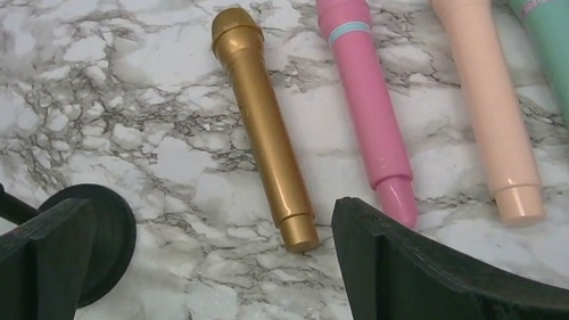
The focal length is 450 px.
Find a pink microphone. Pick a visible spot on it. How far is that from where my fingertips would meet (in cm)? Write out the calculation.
Where the fingertips would meet: pixel (212, 210), depth: about 14.9 cm
Pink microphone: pixel (345, 23), depth: about 37.5 cm
Ahead = object depth - fingertip depth = 37.5 - 14.9 = 22.6 cm
Right of the fingertips: about 10.3 cm
Down from the fingertips: about -12.8 cm
Distance = sqrt(ahead^2 + right^2 + down^2) = sqrt(22.6^2 + 10.3^2 + (-12.8)^2) = 27.9 cm
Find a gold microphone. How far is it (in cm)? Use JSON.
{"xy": [236, 32], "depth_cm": 39.9}
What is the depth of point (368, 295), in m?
0.115
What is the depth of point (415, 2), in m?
0.413
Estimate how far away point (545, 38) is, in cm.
32.9
